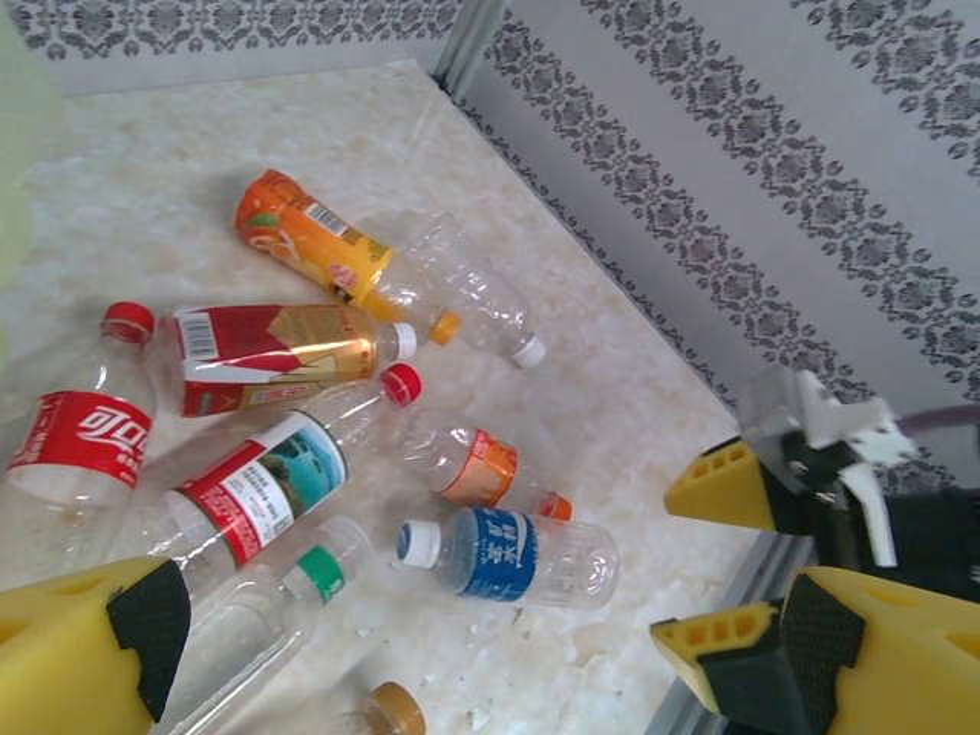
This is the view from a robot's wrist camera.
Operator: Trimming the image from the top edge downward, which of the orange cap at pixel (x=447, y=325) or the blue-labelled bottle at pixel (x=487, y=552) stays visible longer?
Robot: the blue-labelled bottle
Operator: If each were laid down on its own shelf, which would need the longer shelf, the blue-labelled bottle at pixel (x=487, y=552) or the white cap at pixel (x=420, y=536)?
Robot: the blue-labelled bottle
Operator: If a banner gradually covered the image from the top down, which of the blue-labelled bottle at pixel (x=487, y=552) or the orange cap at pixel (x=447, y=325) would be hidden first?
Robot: the orange cap
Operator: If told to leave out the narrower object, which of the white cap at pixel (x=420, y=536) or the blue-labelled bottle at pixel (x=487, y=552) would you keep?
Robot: the blue-labelled bottle
